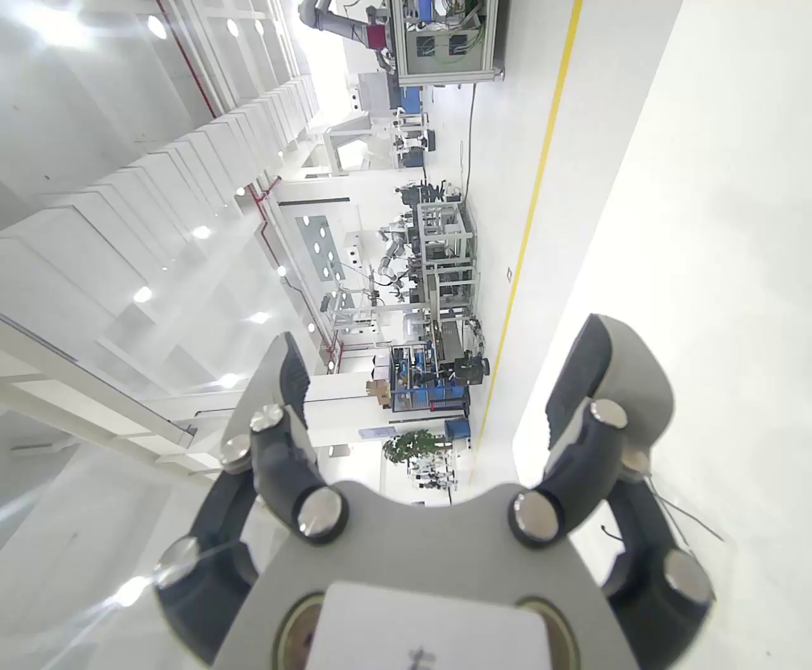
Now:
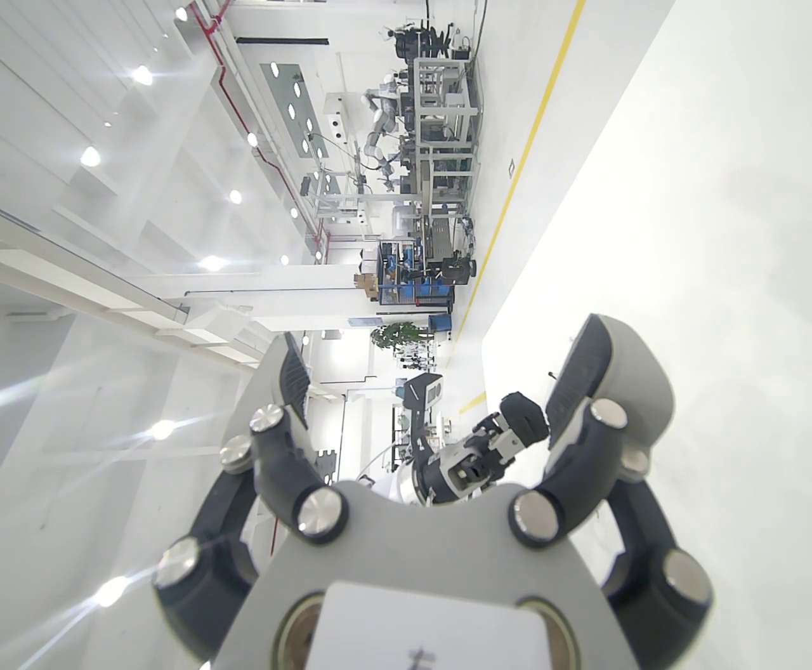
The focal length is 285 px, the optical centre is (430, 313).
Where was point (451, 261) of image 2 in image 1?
[463, 361]
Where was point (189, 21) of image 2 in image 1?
[245, 195]
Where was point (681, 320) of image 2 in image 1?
[729, 396]
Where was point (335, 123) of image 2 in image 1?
[352, 253]
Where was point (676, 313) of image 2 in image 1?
[721, 389]
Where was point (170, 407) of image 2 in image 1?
[150, 551]
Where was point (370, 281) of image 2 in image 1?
[383, 387]
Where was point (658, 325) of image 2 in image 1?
[707, 404]
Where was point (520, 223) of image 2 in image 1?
[526, 320]
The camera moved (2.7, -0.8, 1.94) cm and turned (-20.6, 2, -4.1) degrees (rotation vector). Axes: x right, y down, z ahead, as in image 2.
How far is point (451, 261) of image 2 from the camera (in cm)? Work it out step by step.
Match in image 1: (463, 361)
Lens distortion: small
Corrected for the turn = (463, 361) rotated by (20.6, -2, 4.1) degrees = (453, 259)
Parallax in x = 453 - 451 = 2 px, too small to triangulate
Estimated depth ≈ 418.7 cm
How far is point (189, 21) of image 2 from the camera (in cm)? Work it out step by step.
Match in image 1: (245, 195)
Lens distortion: small
Corrected for the turn = (245, 195) rotated by (20.6, -2, 4.1) degrees = (191, 20)
Parallax in x = 191 - 189 = 2 px, too small to triangulate
Estimated depth ≈ 429.6 cm
